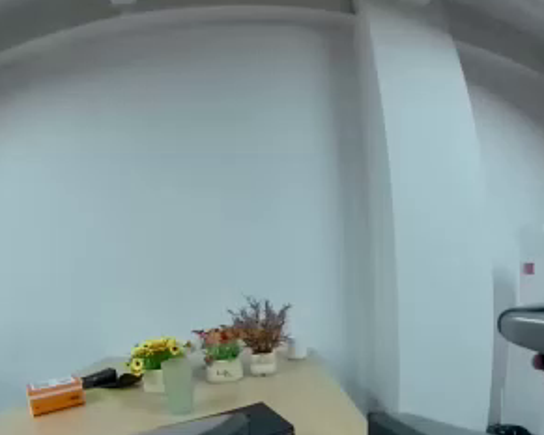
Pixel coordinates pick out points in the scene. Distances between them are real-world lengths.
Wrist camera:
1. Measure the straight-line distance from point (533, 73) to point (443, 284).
2.20 metres
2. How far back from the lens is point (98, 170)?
1.40 metres
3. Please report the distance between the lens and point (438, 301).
1.03 metres
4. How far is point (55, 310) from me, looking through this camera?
1.25 metres
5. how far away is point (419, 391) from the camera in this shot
0.94 metres
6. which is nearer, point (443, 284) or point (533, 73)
point (443, 284)
